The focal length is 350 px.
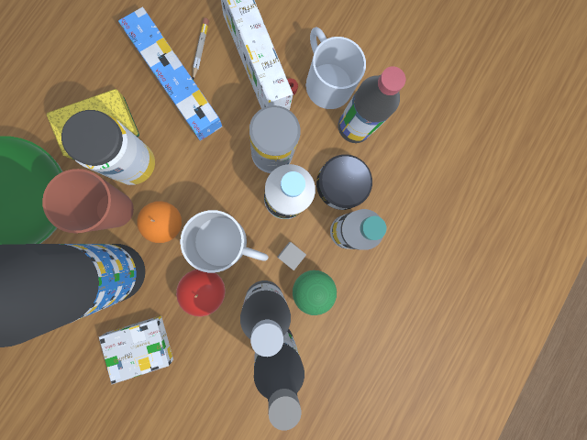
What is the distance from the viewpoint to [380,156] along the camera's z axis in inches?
22.96

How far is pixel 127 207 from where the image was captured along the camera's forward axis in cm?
50.2

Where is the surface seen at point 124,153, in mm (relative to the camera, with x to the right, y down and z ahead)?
(-208, -82, 427)

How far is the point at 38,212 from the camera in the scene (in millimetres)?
522

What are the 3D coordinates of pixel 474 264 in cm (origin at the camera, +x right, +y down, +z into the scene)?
(30.5, 7.5, 58.6)

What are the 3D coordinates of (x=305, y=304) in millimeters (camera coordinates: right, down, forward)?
(18, 121, 496)

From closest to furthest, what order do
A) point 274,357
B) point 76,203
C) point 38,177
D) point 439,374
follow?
point 274,357, point 76,203, point 38,177, point 439,374

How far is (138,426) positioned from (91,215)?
0.321 meters

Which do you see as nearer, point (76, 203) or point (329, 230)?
point (76, 203)

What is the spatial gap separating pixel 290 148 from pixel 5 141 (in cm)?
40.5

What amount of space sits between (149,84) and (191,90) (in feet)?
0.282

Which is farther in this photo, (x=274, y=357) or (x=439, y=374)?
(x=439, y=374)

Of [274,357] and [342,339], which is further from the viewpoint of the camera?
[342,339]

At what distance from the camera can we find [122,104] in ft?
1.710

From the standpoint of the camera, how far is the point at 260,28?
0.493 metres

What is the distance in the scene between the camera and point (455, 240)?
58.6cm

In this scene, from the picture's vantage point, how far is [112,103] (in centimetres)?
51.9

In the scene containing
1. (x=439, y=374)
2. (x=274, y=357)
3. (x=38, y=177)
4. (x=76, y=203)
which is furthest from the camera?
(x=439, y=374)

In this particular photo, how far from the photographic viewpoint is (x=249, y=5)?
494mm

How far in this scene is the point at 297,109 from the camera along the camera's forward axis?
57.5 centimetres

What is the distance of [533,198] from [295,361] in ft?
1.649

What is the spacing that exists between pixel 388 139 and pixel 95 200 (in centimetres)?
47.2

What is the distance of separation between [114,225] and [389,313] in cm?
43.9
